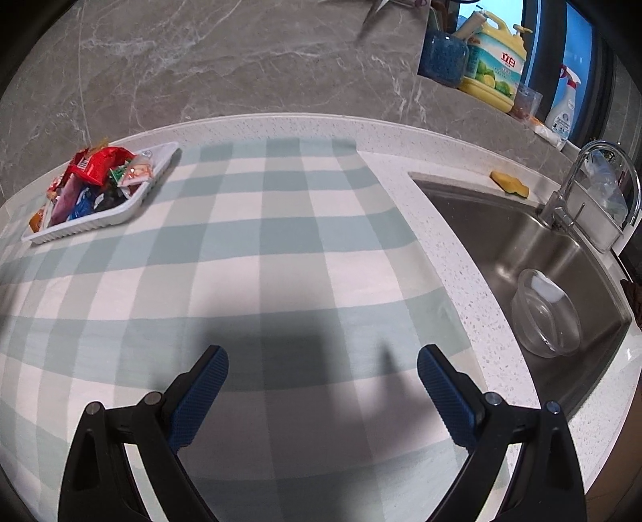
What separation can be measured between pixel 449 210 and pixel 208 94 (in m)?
0.49

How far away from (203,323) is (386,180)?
0.976ft

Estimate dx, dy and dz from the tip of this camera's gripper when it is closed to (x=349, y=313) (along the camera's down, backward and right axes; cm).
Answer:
(-1.0, -4.4, 1.9)

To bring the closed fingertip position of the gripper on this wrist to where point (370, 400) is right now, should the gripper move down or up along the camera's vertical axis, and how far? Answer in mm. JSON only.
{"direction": "down", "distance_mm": 38}

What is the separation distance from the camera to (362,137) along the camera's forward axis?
14.97 inches

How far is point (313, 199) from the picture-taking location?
264 millimetres

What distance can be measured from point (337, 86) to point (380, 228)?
27.6 centimetres

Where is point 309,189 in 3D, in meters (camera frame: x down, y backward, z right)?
(-0.104, -0.278, -0.014)

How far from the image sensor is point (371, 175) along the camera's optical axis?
31.7cm

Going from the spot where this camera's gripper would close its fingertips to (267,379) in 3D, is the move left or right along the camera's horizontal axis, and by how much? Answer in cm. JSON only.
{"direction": "left", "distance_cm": 3.3}

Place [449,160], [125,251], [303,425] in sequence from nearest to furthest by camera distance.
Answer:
[303,425]
[125,251]
[449,160]

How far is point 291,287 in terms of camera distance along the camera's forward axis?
0.600ft

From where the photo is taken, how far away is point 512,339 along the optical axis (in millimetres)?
168

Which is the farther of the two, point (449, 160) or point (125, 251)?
point (449, 160)

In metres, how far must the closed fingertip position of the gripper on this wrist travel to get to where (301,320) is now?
0.04

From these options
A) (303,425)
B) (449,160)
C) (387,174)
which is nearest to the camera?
(303,425)

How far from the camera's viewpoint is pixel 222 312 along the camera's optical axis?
162 mm

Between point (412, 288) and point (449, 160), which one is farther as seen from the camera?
point (449, 160)

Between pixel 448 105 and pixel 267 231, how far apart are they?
0.44m

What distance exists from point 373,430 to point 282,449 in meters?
0.05

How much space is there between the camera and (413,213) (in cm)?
27.3

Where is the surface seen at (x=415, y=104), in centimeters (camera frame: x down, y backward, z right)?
(-31.9, -34.6, 17.5)

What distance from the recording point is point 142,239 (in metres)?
0.20

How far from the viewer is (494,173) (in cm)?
45.7

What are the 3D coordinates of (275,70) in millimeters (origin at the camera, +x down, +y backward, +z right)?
(-322, -276, -72)

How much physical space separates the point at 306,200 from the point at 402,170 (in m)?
0.21

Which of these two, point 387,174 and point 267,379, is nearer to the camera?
point 267,379
